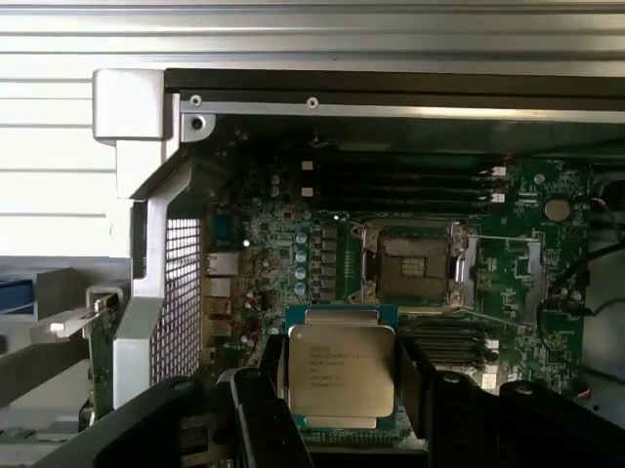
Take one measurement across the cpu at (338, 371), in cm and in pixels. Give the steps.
Physical size ≈ 4.2 cm
Opposite edges: (338, 428), (339, 307)
Apparent size = √((339 − 338)² + (428 − 307)²) = 121 px
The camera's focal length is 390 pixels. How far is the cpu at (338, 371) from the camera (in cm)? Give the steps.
Depth = focal length × physical size ÷ apparent size = 390 × 4.2 ÷ 121 = 13.5 cm
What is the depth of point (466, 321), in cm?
31.8
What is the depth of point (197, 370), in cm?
28.5
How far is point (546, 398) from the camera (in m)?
0.090
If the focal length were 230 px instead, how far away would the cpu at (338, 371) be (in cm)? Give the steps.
Depth = focal length × physical size ÷ apparent size = 230 × 4.2 ÷ 121 = 8.0 cm
